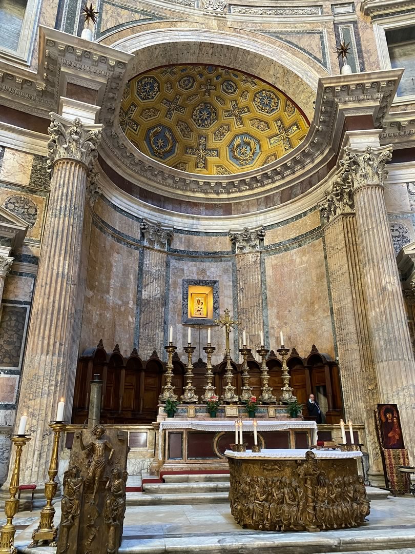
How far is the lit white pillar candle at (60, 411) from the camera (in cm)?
476.8
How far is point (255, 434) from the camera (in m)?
5.97
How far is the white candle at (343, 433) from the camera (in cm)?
580.3
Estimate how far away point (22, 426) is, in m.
4.54
